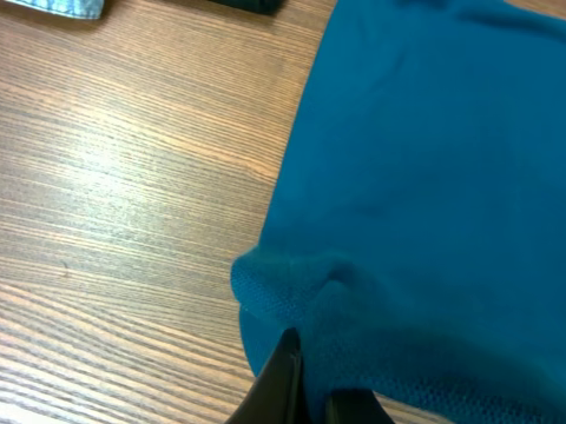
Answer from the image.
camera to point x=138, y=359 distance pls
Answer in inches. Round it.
~11 inches
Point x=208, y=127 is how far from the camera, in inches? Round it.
~12 inches
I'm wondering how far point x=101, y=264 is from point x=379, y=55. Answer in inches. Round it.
~10 inches
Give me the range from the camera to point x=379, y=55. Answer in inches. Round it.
~12 inches
